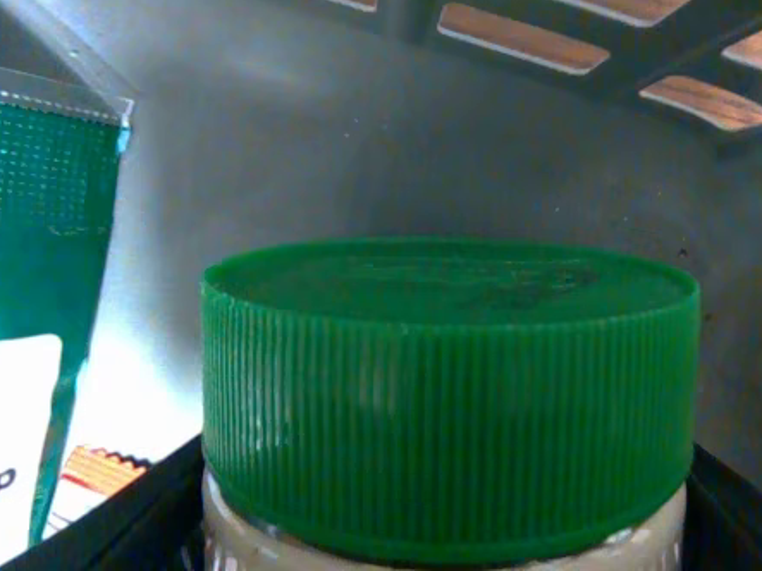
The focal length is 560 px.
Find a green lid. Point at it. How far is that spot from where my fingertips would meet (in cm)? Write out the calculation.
Where the fingertips would meet: at (439, 460), depth ≈ 9.5 cm
Green lid: at (451, 375), depth ≈ 5.6 cm
Forward = object depth − fingertip depth = 5.6 − 9.5 = -3.9 cm
Right of the fingertips ≈ 0.2 cm
Down from the fingertips ≈ -2.2 cm
Total distance = √(forward² + right² + down²) = √((-3.9)² + 0.2² + (-2.2)²) = 4.5 cm
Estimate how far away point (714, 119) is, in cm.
9.7
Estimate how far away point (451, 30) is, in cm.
9.0
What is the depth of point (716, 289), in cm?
11.6
